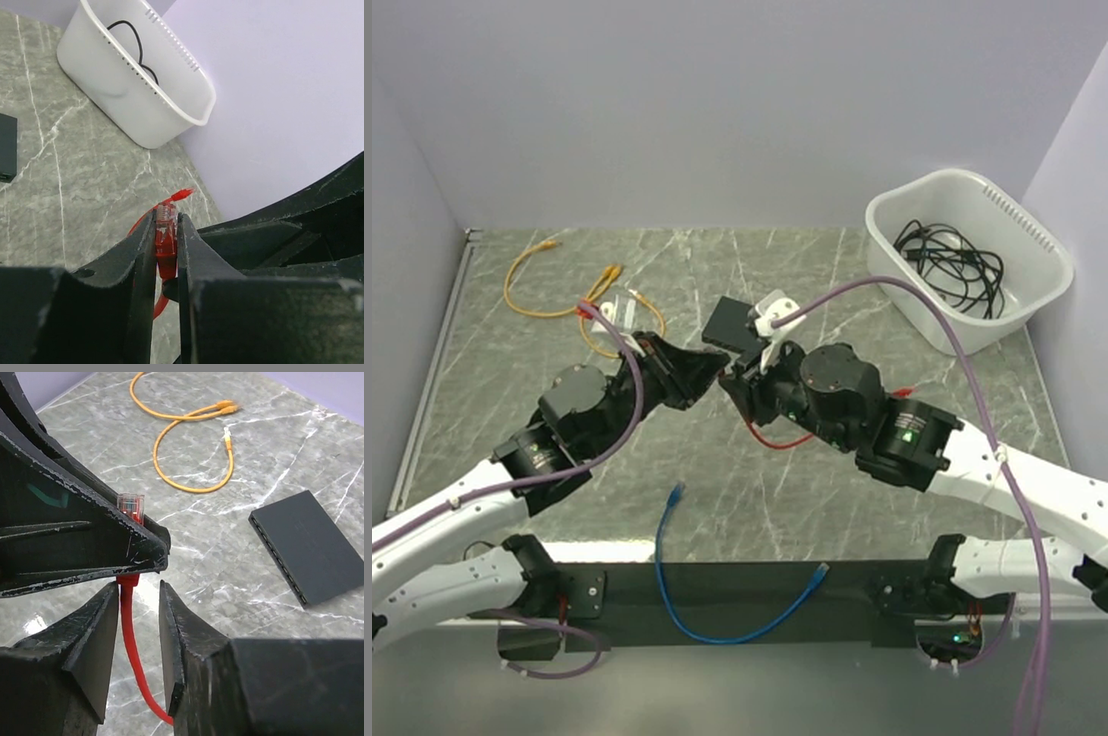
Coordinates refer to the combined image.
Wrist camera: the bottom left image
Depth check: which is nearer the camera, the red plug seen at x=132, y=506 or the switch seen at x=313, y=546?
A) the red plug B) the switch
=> A
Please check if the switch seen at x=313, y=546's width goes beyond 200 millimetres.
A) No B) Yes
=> A
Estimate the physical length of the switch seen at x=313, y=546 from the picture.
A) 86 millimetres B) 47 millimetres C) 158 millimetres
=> C
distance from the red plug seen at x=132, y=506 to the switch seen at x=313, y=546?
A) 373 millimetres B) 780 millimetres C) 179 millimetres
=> A
